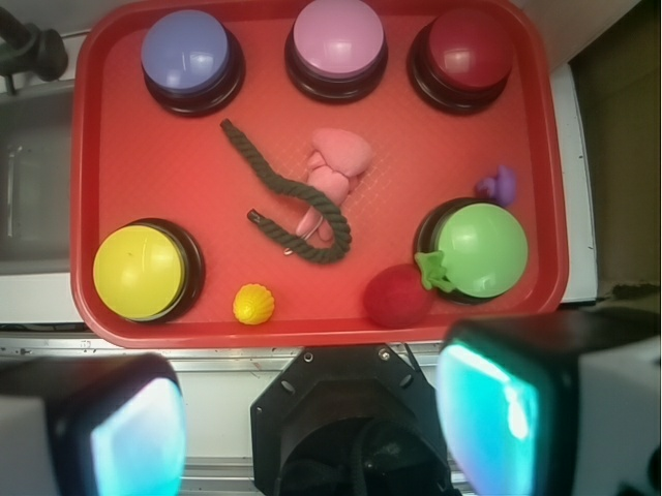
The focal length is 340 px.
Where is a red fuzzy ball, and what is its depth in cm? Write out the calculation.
Location: (399, 295)
Edges: (368, 316), (421, 285)
Span in pixels = √((421 − 368)² + (316 − 285)²) = 61 px
True span ≈ 4.9 cm
Distance from the camera = focal length × true span / span in pixels = 340 × 4.9 / 61 = 27.3 cm
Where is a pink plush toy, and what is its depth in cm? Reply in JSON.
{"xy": [339, 159], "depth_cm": 26.0}
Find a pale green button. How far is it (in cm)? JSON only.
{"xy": [485, 248], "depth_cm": 25.6}
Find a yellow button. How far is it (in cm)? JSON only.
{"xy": [138, 271], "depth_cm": 25.2}
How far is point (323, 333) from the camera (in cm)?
27.1
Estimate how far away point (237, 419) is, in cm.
29.1
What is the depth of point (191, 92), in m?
0.271
